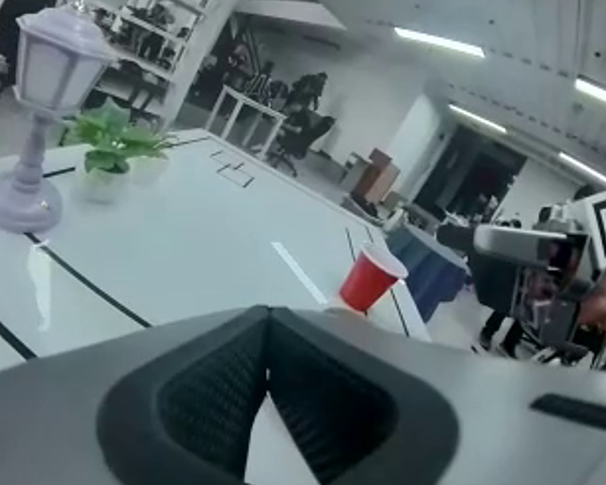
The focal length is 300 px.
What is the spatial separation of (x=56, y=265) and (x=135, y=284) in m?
0.07

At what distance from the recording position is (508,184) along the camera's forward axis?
4456mm

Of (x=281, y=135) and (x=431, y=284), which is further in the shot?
(x=281, y=135)

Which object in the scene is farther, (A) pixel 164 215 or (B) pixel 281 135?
(B) pixel 281 135

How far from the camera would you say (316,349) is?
0.295 ft

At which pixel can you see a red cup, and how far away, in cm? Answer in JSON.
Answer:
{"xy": [372, 280], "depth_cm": 40.7}

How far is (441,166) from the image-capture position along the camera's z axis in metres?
4.77

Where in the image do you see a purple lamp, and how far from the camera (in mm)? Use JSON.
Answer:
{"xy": [42, 107], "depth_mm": 151}

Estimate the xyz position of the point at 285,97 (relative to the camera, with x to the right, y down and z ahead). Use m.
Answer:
(-0.221, -2.045, 3.883)

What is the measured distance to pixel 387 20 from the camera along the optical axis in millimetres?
3466

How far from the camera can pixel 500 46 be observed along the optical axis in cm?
274.6

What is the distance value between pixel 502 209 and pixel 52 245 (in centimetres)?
550.8

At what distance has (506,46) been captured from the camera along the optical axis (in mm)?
2685

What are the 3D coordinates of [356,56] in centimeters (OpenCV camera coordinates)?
(96.7, -301.6, 428.5)

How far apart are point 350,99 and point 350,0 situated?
5.096ft

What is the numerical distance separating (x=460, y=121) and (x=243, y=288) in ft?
17.72

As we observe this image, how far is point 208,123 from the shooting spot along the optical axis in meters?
3.64

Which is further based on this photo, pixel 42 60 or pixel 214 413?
pixel 42 60

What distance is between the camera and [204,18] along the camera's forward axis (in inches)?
107.43
